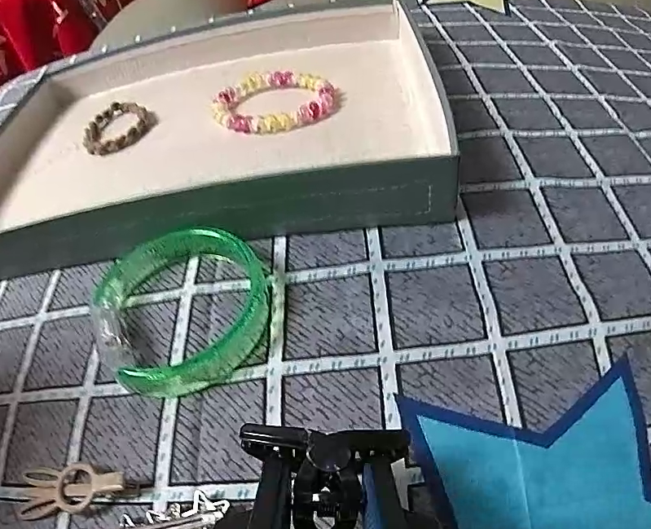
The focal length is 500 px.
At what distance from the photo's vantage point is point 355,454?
0.113 metres

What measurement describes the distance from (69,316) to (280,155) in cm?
13.1

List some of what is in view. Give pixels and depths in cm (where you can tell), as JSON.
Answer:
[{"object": "flat beige clip", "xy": [76, 491], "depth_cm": 14.6}, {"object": "clear green bangle", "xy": [182, 316]}, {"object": "blue felt star", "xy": [548, 495], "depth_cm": 12.9}, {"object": "shallow tray", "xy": [207, 213], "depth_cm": 20.6}, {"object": "glossy black clip", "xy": [324, 471], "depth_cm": 10.7}]

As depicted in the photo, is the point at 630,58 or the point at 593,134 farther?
the point at 630,58

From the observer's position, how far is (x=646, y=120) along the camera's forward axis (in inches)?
10.07

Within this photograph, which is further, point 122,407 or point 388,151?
point 388,151

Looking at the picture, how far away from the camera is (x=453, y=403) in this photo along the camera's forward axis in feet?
0.510

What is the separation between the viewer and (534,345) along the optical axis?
0.542ft

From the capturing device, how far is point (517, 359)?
16.3 cm

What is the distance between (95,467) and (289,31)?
0.315 m

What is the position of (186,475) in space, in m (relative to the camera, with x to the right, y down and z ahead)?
(-0.046, 0.068, 0.150)

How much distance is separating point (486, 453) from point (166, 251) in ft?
0.503

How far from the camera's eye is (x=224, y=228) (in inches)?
8.38

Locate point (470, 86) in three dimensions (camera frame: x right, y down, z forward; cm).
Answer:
(8.9, -11.3, 29.1)

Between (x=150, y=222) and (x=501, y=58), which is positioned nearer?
(x=150, y=222)

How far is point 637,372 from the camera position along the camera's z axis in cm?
15.1

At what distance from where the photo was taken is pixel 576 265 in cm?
18.7

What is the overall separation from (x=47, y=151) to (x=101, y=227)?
0.536 feet
